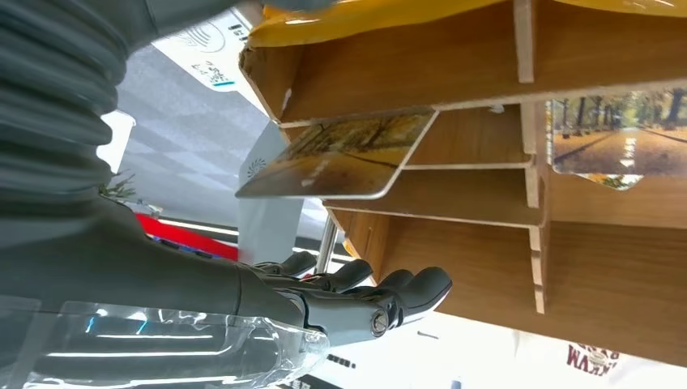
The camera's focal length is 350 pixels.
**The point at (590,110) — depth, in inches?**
5.0in.

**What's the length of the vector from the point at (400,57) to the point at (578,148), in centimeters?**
8.2cm.

